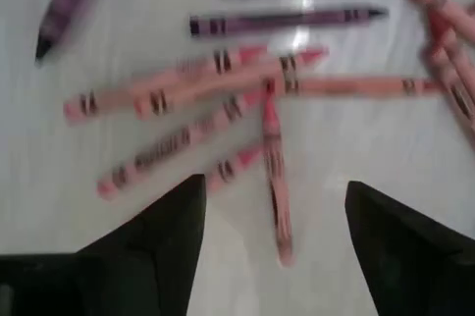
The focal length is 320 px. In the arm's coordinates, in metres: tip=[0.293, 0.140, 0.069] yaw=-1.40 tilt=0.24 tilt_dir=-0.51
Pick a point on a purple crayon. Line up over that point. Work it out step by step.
Purple crayon: pixel (225, 26)
Spot straight below the gripper: (252, 162)
Gap right in the image ~ -0.014 m
Gap up in the image ~ 0.062 m
Image right, in the arm's axes = (cos(yaw), sin(yaw)) = (cos(-1.40), sin(-1.40)) = (0.170, -0.985)
Image up, in the arm's axes = (-sin(yaw), cos(yaw)) = (0.985, 0.170)
Move = gap right * image right + gap up * image up = -0.014 * (0.170, -0.985) + 0.062 * (0.985, 0.170) = (0.059, 0.024) m
Goal = tip + move = (0.293, 0.140) + (0.059, 0.024) = (0.352, 0.164) m
Length of the move = sqrt(0.059**2 + 0.024**2) = 0.064 m
Lined up already (within 0.02 m)? 0.064 >= 0.02, so no
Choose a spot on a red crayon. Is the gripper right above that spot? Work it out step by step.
Red crayon: pixel (273, 140)
Spot straight below the gripper: (252, 162)
Gap right in the image ~ 0.010 m
Gap up in the image ~ 0.010 m
Image right, in the arm's axes = (cos(yaw), sin(yaw)) = (cos(-1.40), sin(-1.40)) = (0.170, -0.985)
Image up, in the arm's axes = (-sin(yaw), cos(yaw)) = (0.985, 0.170)
Move = gap right * image right + gap up * image up = 0.010 * (0.170, -0.985) + 0.010 * (0.985, 0.170) = (0.012, -0.008) m
Goal = tip + move = (0.293, 0.140) + (0.012, -0.008) = (0.305, 0.132) m
Length of the move = sqrt(0.012**2 + (-0.008)**2) = 0.014 m
Lined up (within 0.02 m)? 0.014 < 0.02, so yes
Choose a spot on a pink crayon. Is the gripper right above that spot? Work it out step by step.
Pink crayon: pixel (96, 103)
Spot straight below the gripper: (252, 162)
Gap right in the image ~ -0.069 m
Gap up in the image ~ 0.029 m
Image right, in the arm's axes = (cos(yaw), sin(yaw)) = (cos(-1.40), sin(-1.40)) = (0.170, -0.985)
Image up, in the arm's axes = (-sin(yaw), cos(yaw)) = (0.985, 0.170)
Move = gap right * image right + gap up * image up = -0.069 * (0.170, -0.985) + 0.029 * (0.985, 0.170) = (0.017, 0.073) m
Goal = tip + move = (0.293, 0.140) + (0.017, 0.073) = (0.310, 0.213) m
Length of the move = sqrt(0.017**2 + 0.073**2) = 0.075 m
Lined up (within 0.02 m)? 0.075 >= 0.02, so no
